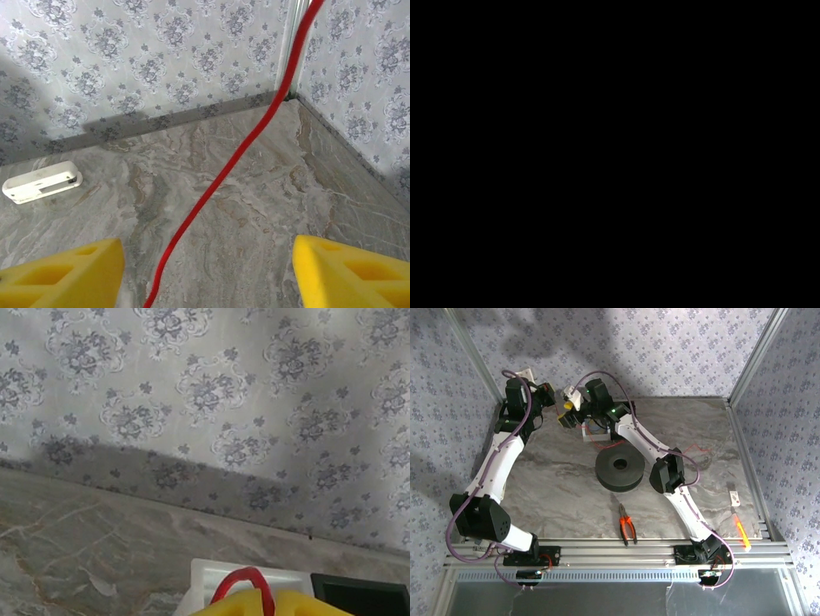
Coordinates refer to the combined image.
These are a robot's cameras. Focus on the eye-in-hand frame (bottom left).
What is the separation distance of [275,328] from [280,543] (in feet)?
0.922

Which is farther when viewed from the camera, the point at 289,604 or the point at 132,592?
the point at 132,592

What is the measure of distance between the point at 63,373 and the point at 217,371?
139 millimetres

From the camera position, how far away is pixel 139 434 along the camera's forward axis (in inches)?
19.08

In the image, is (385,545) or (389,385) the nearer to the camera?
(389,385)

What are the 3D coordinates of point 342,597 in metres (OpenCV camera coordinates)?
(0.140, 0.138, 0.463)

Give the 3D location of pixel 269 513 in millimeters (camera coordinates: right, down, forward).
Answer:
(82, 65, 582)

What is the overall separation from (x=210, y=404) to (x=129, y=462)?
0.122 metres

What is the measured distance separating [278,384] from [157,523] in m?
0.209

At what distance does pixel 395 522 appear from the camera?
59.1 centimetres

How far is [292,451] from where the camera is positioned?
1.627 ft

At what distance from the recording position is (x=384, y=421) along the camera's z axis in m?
0.460

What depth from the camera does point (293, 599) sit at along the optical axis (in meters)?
0.085

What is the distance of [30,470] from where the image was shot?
0.527m

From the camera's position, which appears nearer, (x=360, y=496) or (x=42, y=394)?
(x=42, y=394)

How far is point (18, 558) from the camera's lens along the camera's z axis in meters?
0.449

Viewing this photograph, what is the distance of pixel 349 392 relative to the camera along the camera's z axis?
0.434m
